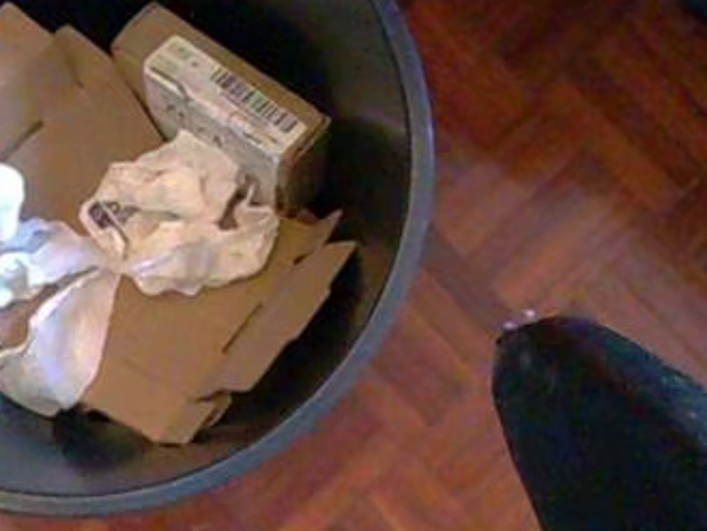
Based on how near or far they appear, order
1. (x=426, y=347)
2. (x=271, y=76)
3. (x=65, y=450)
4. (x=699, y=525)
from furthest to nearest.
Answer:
(x=426, y=347), (x=271, y=76), (x=65, y=450), (x=699, y=525)

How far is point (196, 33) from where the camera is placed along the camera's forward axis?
481mm

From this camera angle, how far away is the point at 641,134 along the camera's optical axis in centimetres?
68.5

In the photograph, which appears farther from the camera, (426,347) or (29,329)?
(426,347)

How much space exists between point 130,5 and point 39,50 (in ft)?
0.19

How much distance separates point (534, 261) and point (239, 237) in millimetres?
272

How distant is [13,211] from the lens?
0.42m

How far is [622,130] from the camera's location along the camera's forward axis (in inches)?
26.91

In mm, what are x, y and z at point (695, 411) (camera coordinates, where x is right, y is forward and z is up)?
(28, 77, -12)

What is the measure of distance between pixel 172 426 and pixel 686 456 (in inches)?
15.01

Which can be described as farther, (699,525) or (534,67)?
(534,67)

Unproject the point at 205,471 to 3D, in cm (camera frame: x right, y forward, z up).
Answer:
(-6.2, 35.1, -8.5)

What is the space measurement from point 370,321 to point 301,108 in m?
0.16

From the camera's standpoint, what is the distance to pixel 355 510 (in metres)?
0.62

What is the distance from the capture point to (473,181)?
2.181 feet

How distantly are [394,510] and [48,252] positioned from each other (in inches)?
12.43

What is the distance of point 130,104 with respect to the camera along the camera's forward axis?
495mm

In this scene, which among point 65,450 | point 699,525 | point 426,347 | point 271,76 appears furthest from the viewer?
point 426,347

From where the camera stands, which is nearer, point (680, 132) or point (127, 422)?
point (127, 422)

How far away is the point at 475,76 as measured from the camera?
2.202 feet

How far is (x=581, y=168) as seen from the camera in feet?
2.22

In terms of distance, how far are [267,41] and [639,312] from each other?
361 millimetres

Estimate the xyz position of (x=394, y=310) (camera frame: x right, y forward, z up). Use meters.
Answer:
(0.015, 0.347, -0.018)
